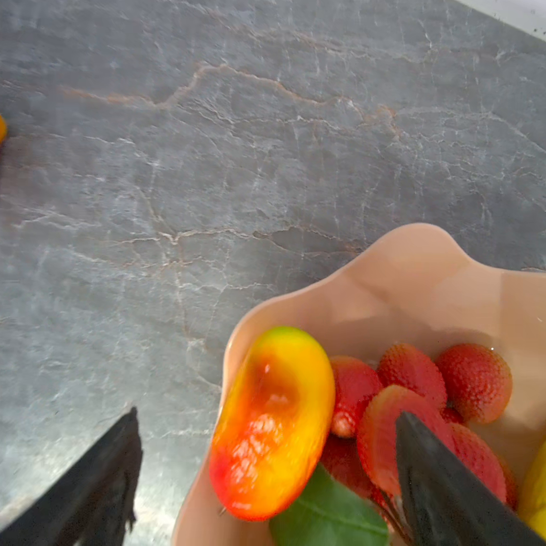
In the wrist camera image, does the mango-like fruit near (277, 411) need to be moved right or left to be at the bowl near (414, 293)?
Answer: right
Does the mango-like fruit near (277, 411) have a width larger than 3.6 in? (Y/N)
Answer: N
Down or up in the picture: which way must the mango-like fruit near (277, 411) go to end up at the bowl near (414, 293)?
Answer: up
